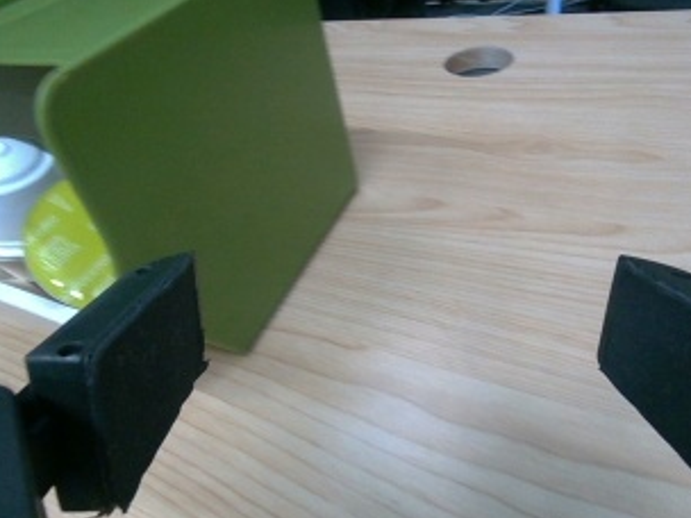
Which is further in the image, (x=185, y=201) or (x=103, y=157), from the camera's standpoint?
(x=185, y=201)

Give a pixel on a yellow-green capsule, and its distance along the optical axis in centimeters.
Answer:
[64,253], 16.1 centimeters

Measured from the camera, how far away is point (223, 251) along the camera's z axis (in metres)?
0.18

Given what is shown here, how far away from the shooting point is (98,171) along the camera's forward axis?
0.13 metres

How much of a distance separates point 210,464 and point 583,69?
1.063 ft

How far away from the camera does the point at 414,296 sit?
215 millimetres

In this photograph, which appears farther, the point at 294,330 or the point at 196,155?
the point at 294,330

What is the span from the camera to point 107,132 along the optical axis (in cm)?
13.2

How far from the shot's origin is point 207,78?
0.16 meters

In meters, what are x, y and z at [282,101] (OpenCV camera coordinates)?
(-0.026, -0.065, 0.202)

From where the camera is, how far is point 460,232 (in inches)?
9.37

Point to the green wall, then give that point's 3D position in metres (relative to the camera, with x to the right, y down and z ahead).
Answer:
(214, 146), at (-0.045, -0.038, 0.169)

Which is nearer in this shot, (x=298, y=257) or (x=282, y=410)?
(x=282, y=410)

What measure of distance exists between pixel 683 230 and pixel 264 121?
183 mm

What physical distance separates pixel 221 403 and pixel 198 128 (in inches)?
4.20

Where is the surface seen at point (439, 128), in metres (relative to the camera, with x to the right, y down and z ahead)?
(0.059, -0.082, 0.309)

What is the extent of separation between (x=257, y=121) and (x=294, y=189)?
4.0cm

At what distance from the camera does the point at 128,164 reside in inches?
5.46

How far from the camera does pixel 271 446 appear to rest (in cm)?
18.0
